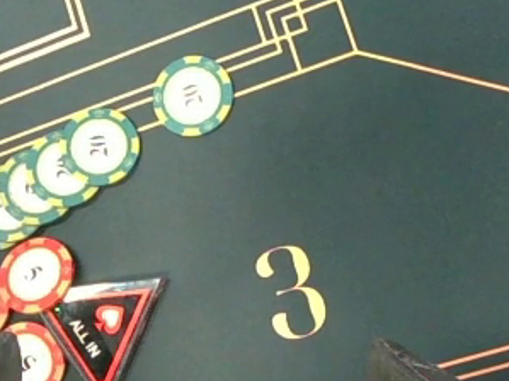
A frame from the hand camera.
To put the red chip @ column 40, row 267 on the opposite side of the green chip @ column 194, row 89 in the camera's view, should it be moved right or left?
Answer:
right
Name the side of the green chip @ column 194, row 89 where the red chip @ column 40, row 267 isn't, right or left.
Answer:
right
Which of the red chip @ column 40, row 267 or the green chip @ column 194, row 89 would a wiper moving downward from the image's top border reach sooner?
Answer:
the green chip
Sorting the red chip @ column 40, row 267 and the green chip @ column 194, row 89 by pixel row counted from the top, largest first, which ends up first in the list: the red chip @ column 40, row 267 or the green chip @ column 194, row 89?
Answer:
the red chip
